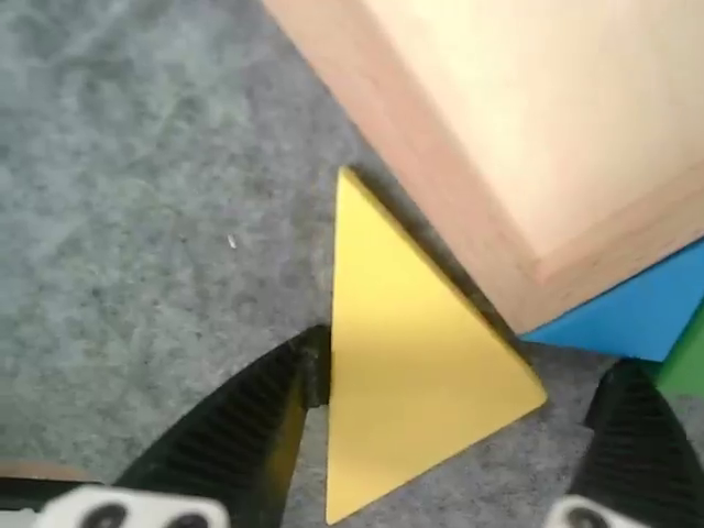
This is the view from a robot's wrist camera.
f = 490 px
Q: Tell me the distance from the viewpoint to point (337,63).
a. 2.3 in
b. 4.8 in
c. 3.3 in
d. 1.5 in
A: c. 3.3 in
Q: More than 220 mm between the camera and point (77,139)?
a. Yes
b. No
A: b. No
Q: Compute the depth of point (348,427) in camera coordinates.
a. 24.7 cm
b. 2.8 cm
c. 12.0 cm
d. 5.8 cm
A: c. 12.0 cm
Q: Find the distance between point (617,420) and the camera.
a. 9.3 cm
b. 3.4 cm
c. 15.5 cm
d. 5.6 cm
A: a. 9.3 cm
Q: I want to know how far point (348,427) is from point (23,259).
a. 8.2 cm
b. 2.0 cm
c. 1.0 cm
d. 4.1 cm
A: a. 8.2 cm
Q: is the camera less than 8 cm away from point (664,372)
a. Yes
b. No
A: b. No
